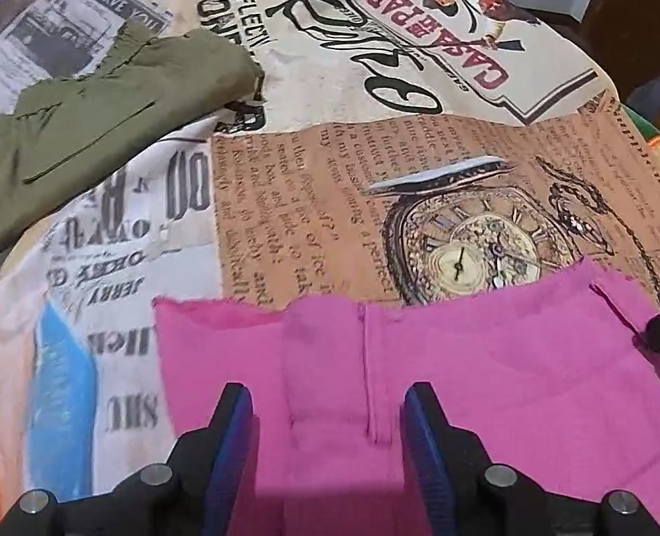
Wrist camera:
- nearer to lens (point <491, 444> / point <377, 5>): point <491, 444>
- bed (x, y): <362, 173>
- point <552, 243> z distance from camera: 25.2 cm
